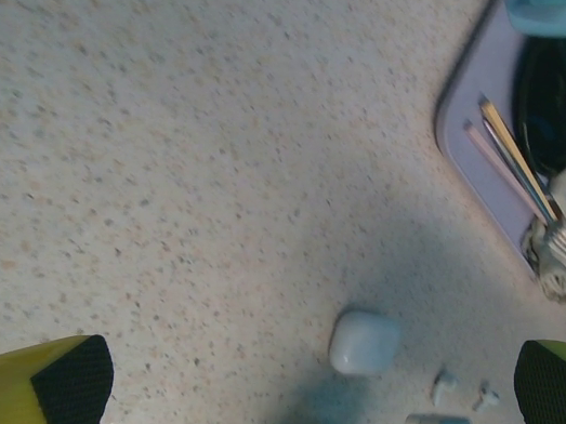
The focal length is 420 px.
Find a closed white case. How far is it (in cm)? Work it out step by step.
Location: (365, 342)
Edge pixels: (356, 375), (371, 311)
Apparent span = √((371 - 356)² + (375 - 311)²) = 66 px
True span ≈ 4.6 cm
Distance from the camera = focal length · true span / apparent span = 420 · 4.6 / 66 = 29.3 cm
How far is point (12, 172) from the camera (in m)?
0.173
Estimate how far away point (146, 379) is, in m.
0.221
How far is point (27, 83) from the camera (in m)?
0.172
